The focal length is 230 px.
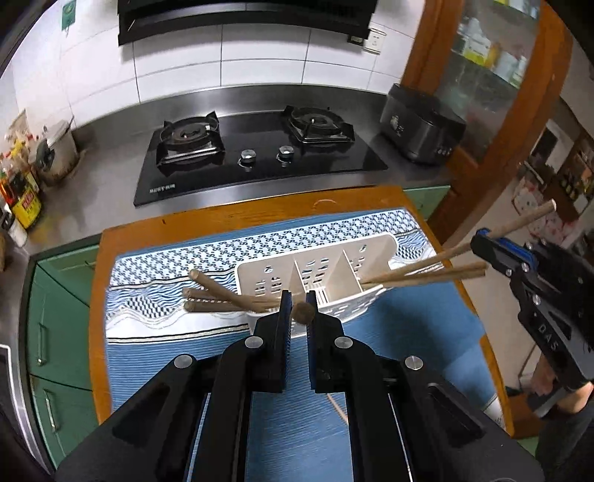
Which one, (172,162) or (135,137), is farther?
(135,137)

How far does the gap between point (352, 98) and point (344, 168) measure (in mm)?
516

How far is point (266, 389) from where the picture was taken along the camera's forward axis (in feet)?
0.22

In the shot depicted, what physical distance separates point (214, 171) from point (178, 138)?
0.576 ft

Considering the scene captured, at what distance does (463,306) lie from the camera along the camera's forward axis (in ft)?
1.22

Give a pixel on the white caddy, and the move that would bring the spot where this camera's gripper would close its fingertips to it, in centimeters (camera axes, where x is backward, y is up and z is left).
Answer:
(315, 281), offset (-18.7, -2.5, -2.3)

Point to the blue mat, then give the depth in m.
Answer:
(148, 361), 0.253 m

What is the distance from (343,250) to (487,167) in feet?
2.68

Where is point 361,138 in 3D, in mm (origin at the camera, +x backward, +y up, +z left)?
(-761, 371, -226)

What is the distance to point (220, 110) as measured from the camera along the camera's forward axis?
744 millimetres

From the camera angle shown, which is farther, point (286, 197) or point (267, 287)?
point (286, 197)

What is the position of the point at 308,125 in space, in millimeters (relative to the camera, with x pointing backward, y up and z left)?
(-666, 366, -30)

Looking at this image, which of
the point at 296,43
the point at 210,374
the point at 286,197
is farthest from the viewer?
the point at 296,43

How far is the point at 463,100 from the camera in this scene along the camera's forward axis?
649 mm

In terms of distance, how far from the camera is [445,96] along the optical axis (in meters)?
0.72

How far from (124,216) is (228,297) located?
477 millimetres

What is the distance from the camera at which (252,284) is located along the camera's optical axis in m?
0.26

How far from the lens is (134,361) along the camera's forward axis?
0.808 ft

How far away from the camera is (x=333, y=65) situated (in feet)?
2.43
